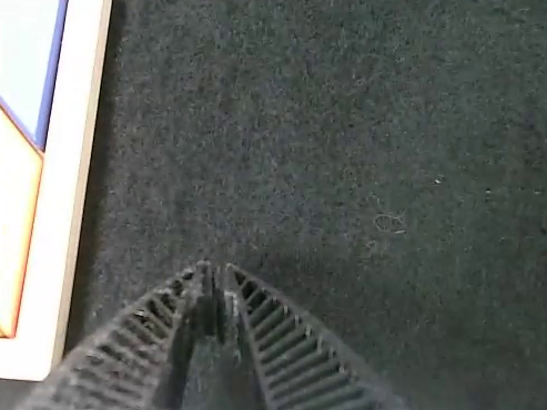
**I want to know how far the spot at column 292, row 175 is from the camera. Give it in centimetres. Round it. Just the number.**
16

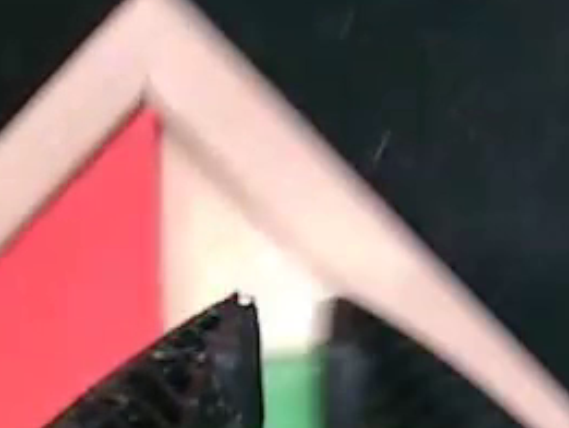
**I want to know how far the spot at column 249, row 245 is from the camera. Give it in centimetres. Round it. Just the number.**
15

